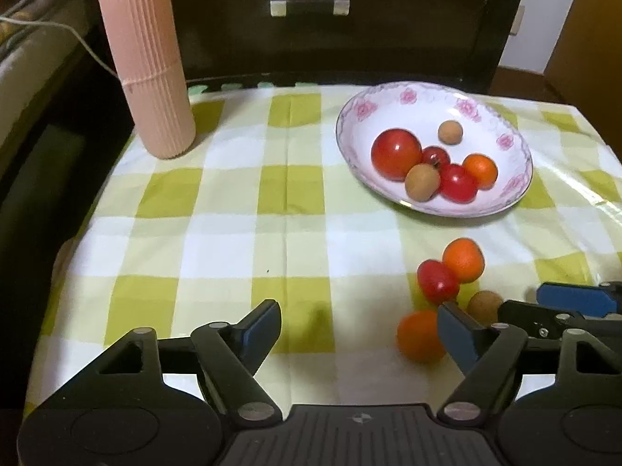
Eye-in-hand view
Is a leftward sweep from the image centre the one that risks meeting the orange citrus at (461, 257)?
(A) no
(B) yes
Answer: A
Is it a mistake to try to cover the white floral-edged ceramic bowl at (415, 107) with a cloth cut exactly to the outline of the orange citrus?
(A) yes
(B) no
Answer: A
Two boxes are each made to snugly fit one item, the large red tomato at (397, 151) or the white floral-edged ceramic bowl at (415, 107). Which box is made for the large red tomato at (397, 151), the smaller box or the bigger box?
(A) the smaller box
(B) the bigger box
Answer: A
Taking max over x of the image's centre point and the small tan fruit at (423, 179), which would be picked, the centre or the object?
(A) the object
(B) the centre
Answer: A
